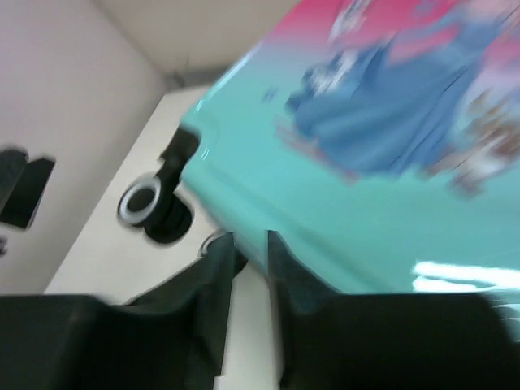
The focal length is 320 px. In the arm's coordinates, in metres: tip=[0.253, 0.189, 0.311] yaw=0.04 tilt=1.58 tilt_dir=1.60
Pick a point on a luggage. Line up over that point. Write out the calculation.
Luggage: pixel (360, 137)
Where the gripper would land: (295, 288)
Gap right in the image ≈ 0.060 m
Gap up in the image ≈ 0.102 m
Image right, in the arm's axes = (cos(yaw), sin(yaw)) = (cos(0.04), sin(0.04)) = (0.999, 0.040)
Image up, in the arm's axes = (-sin(yaw), cos(yaw)) = (-0.040, 0.999)
Move = gap right * image right + gap up * image up = 0.060 * (0.999, 0.040) + 0.102 * (-0.040, 0.999) = (0.056, 0.104) m
Goal = tip + move = (0.253, 0.189) + (0.056, 0.104) = (0.309, 0.293) m
Length of the move = sqrt(0.056^2 + 0.104^2) = 0.118 m
Lined up to begin with (within 0.02 m)? 0.118 >= 0.02, so no
